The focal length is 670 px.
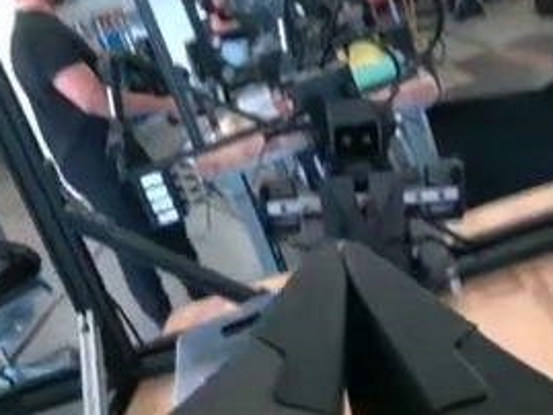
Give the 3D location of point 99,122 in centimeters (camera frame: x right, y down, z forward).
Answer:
(-58.4, -28.4, 219.2)

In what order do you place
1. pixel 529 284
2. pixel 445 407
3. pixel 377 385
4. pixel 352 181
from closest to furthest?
pixel 445 407, pixel 377 385, pixel 352 181, pixel 529 284

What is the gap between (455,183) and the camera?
590mm

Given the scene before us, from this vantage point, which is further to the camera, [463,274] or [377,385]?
[463,274]

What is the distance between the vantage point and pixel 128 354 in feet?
2.734

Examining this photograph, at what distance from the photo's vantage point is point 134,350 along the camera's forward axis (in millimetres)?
844

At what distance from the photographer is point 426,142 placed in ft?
7.454

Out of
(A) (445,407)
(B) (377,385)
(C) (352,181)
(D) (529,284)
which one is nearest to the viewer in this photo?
(A) (445,407)

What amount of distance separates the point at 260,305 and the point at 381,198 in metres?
0.223

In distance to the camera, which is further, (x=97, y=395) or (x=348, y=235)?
(x=97, y=395)

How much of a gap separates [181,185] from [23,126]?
1366 millimetres

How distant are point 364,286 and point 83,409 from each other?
80.8 centimetres

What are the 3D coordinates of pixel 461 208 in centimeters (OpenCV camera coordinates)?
(16.7, 0.0, 59.9)

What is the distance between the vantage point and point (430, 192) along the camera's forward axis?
60.1 centimetres

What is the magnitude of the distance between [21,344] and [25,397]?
1.803 m

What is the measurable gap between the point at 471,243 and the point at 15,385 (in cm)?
62.2

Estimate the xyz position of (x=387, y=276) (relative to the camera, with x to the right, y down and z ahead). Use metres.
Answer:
(0.015, 0.009, 0.090)

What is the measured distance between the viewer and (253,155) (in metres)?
2.024

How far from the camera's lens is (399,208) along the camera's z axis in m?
0.596

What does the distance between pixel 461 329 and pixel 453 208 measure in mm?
541

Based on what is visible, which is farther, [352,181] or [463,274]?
[463,274]

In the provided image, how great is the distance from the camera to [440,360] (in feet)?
0.222

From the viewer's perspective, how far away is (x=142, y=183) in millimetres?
2164
